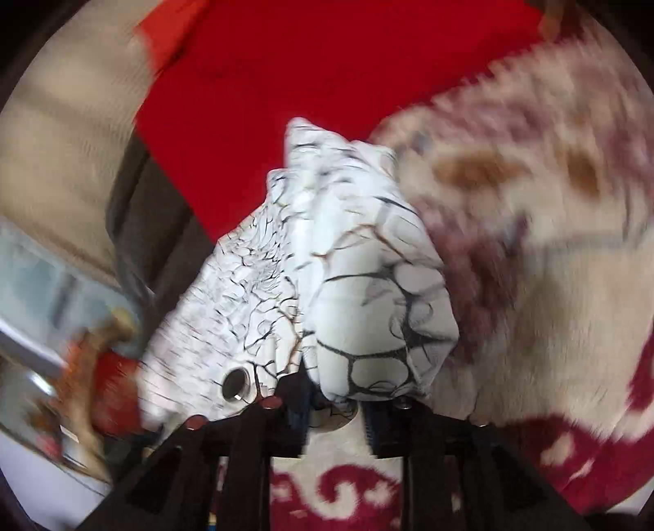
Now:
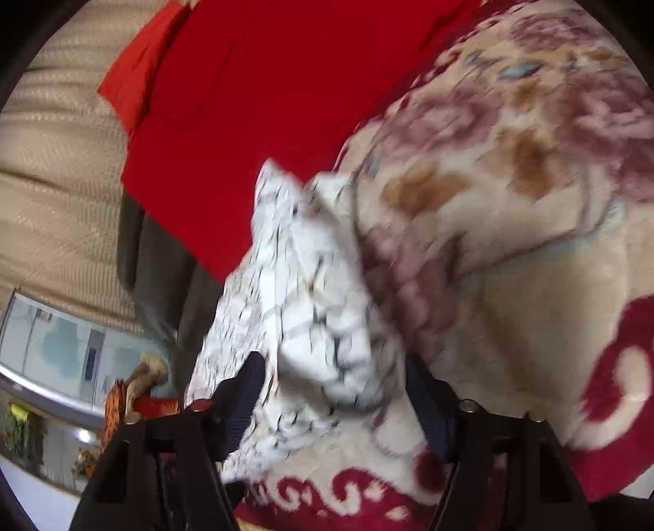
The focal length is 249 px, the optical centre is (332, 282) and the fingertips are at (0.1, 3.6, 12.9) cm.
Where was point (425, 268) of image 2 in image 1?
[483, 242]
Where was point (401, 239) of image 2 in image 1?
[454, 213]
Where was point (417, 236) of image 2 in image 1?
[474, 212]
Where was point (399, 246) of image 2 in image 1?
[451, 219]
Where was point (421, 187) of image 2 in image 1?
[479, 168]
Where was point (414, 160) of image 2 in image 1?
[472, 144]
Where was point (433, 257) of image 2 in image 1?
[494, 234]
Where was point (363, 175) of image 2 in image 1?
[409, 150]
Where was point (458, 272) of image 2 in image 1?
[521, 250]
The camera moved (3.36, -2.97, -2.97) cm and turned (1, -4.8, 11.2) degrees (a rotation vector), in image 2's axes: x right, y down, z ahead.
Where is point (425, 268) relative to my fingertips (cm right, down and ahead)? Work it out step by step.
In image 1: (483, 242)
Lens distortion: too large to triangulate
Estimated depth ≈ 14.9 cm
Right of the camera ≈ 5.9 cm
Down from the camera ≈ -0.9 cm
From the fingertips = (right, down, depth) - fingertips = (5.9, -0.9, 14.9) - (0.1, 3.6, 12.9) = (5.8, -4.5, 2.0) cm
Would closing now pinch that exact spot? no
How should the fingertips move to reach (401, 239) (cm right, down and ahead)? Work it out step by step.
In image 1: (454, 213)
Lens distortion: too large to triangulate
Estimated depth ≈ 17.0 cm
Right of the camera ≈ 4.9 cm
Down from the camera ≈ -3.0 cm
From the fingertips = (right, down, depth) - fingertips = (4.9, -3.0, 17.0) - (0.1, 3.6, 12.9) = (4.8, -6.6, 4.1) cm
Would closing now pinch that exact spot? no
